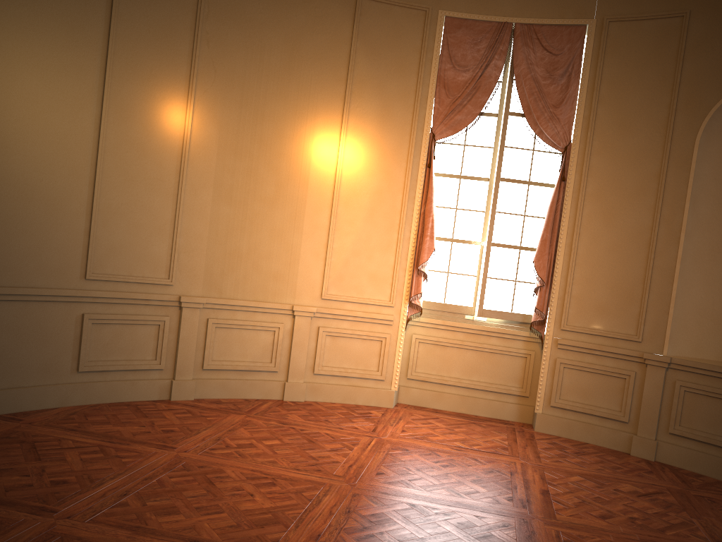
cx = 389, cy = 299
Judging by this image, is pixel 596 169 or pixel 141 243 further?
pixel 596 169

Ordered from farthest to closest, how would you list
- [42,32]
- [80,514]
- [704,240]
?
[704,240], [42,32], [80,514]

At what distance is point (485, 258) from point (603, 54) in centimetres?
208

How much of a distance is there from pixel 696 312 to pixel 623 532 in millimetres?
2537

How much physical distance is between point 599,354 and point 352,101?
321 cm

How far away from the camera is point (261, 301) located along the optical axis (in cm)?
565

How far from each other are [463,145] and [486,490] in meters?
3.43

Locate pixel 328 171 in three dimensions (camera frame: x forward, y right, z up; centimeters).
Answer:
(576, -57, 118)

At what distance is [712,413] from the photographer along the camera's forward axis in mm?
5021

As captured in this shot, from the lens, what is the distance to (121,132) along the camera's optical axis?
4.79 meters

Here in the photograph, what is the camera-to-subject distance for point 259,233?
220 inches

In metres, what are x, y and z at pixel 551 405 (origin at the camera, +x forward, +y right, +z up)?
(5.74, 1.48, -0.97)

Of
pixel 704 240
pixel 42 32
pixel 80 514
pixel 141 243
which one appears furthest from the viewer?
pixel 704 240

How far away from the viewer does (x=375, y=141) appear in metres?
5.84

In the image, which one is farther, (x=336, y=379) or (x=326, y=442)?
(x=336, y=379)

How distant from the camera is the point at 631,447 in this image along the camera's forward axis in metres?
5.39

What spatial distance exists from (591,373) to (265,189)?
335cm

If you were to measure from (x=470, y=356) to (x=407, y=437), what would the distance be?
55.9 inches

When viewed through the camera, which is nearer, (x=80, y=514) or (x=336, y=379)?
(x=80, y=514)

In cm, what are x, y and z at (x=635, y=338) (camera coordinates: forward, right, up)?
(541, 213, -33)

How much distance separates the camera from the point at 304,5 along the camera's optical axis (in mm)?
5545

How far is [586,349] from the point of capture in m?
5.61

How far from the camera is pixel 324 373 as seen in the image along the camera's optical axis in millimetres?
5885
